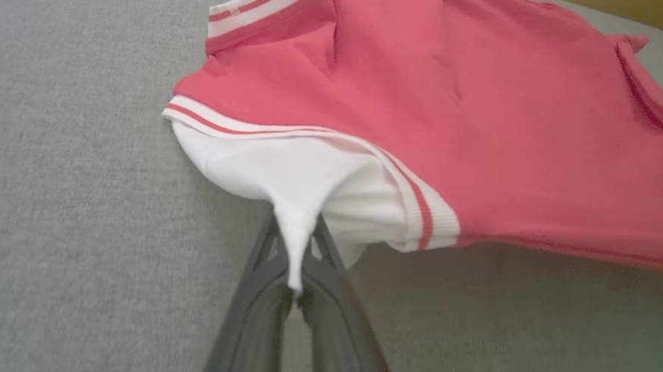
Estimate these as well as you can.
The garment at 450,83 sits 25.3 cm from the camera.
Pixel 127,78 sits 19.8 cm from the camera.
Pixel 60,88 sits 18.2 cm from the camera.
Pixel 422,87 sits 22.5 cm from the camera.
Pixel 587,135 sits 26.9 cm from the camera.
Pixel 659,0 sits 64.9 cm from the camera.
